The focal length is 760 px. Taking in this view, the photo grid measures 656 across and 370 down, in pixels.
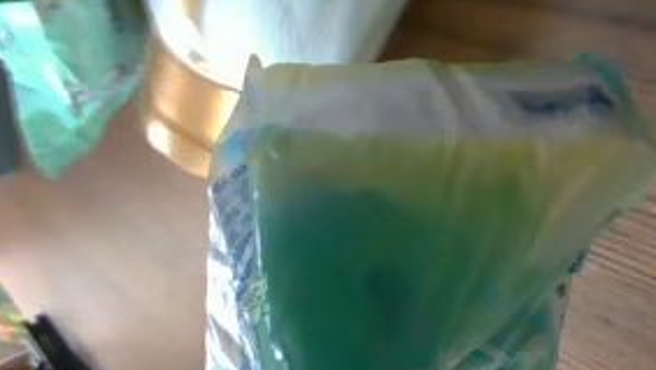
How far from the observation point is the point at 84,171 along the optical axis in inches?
17.33

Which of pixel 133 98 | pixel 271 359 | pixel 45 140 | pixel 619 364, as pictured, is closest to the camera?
pixel 271 359

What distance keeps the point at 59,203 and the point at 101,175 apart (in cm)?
12.1

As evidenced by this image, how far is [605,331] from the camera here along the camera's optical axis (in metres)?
0.143

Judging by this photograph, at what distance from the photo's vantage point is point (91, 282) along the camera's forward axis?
1.653ft

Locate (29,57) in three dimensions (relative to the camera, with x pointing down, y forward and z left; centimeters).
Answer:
(-4.1, 24.4, 9.6)

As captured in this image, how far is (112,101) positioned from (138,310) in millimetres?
197

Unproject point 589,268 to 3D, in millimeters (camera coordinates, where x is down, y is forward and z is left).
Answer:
(16, 142, -50)

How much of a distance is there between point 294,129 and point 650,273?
81mm

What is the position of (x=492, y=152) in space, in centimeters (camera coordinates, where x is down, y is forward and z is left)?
(-0.3, 7.9, -1.7)

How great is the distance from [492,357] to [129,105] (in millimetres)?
279

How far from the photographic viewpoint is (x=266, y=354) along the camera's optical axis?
3.12 inches

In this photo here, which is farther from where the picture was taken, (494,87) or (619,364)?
(619,364)

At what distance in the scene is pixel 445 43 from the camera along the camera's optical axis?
0.157 m

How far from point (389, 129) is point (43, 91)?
0.661ft

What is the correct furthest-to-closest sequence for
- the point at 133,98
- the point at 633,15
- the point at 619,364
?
the point at 133,98, the point at 619,364, the point at 633,15

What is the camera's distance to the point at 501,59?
14.6cm

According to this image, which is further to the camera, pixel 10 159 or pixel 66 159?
pixel 10 159

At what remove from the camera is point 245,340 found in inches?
3.48

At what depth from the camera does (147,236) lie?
0.371m

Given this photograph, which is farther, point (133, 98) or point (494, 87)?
point (133, 98)

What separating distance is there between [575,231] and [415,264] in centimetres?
1.9

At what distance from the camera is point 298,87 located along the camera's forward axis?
0.087m
